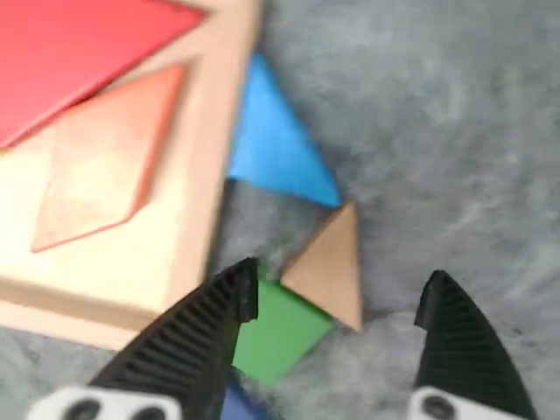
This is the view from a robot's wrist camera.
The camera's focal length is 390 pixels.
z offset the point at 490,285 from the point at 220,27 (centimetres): 3
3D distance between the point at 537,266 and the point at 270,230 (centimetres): 9
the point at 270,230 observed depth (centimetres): 13
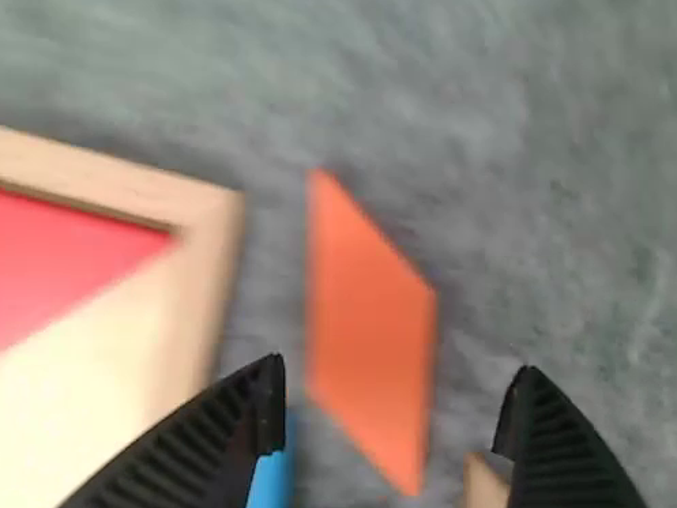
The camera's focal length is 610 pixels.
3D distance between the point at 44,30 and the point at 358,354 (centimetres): 9
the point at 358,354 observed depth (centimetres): 13
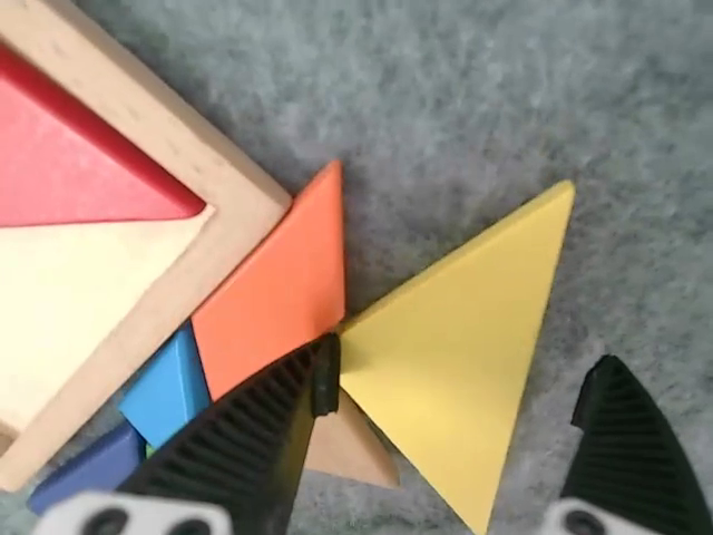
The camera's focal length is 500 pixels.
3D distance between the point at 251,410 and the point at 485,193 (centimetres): 6
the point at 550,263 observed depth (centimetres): 10
